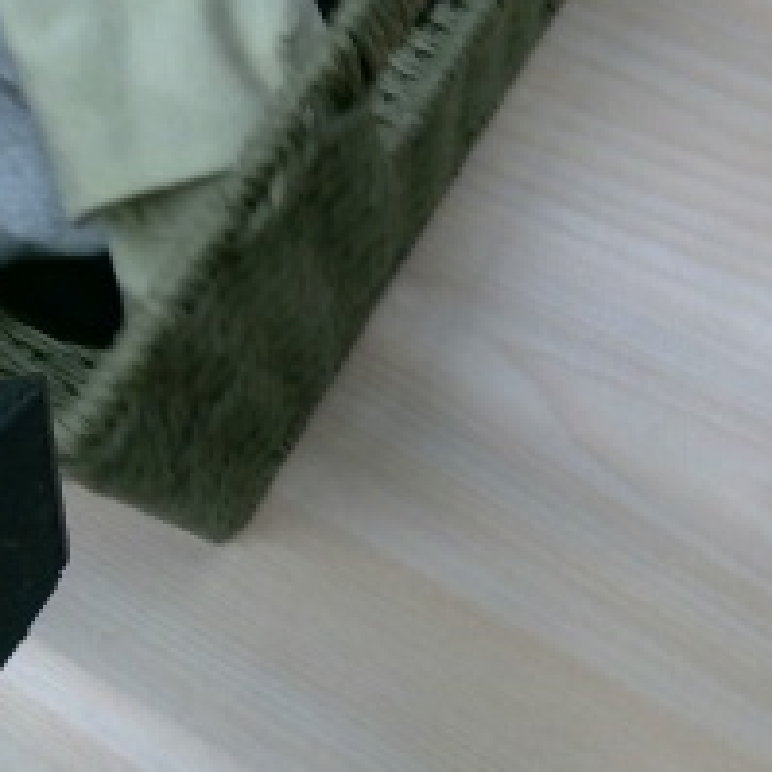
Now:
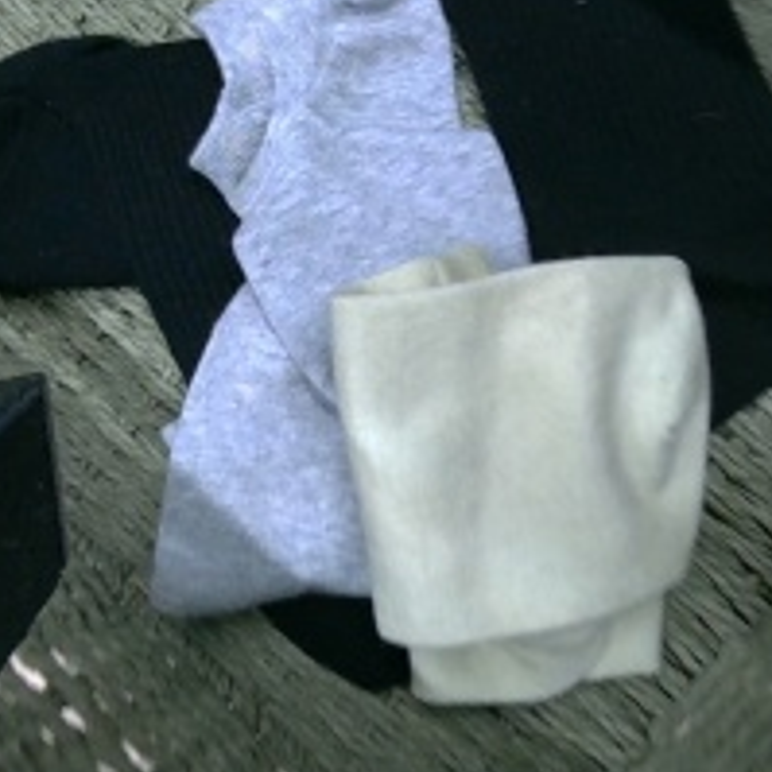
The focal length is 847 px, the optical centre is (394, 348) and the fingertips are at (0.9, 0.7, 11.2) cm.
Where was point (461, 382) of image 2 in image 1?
out of view
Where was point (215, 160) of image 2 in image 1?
out of view
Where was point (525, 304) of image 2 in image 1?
out of view
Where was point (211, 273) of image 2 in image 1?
out of view
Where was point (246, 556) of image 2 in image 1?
out of view
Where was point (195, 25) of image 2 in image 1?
out of view
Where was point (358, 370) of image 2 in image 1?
out of view
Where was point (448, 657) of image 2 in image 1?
[131, 233]
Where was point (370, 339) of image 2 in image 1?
out of view
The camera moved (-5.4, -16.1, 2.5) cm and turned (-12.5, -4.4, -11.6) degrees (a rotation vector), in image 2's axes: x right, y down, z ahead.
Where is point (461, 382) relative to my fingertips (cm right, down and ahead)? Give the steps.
Match in image 1: out of view, so can't triangulate
Depth ~ 18.1 cm
Right of the camera = (x - centre x) * depth / focal length = (461 - 394) * 18.1 / 847 = 1.4 cm
Down from the camera = (y - centre y) * depth / focal length = (382 - 348) * 18.1 / 847 = 0.7 cm
Offset = (right, down, depth) - fingertips = (1.4, 0.7, 18.1) - (0.9, 0.7, 11.2) = (0.5, 0.0, 6.9) cm
Between the fingers? no
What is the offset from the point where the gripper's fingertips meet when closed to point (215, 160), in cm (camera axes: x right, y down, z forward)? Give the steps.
Match in image 1: out of view, so can't triangulate
Depth ~ 22.0 cm
Right of the camera = (x - centre x) * depth / focal length = (215 - 394) * 22.0 / 847 = -4.6 cm
Down from the camera = (y - centre y) * depth / focal length = (160 - 348) * 22.0 / 847 = -4.9 cm
Offset = (right, down, depth) - fingertips = (-4.6, -4.9, 22.0) - (0.9, 0.7, 11.2) = (-5.5, -5.6, 10.8) cm
Between the fingers? no
